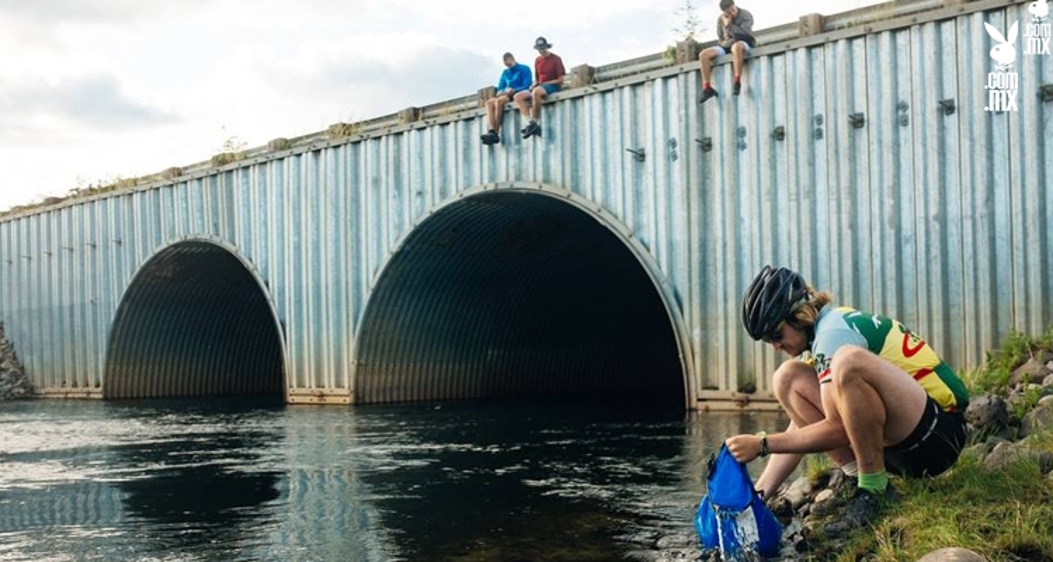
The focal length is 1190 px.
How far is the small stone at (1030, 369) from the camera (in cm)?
1004.7
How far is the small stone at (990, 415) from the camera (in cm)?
746.1
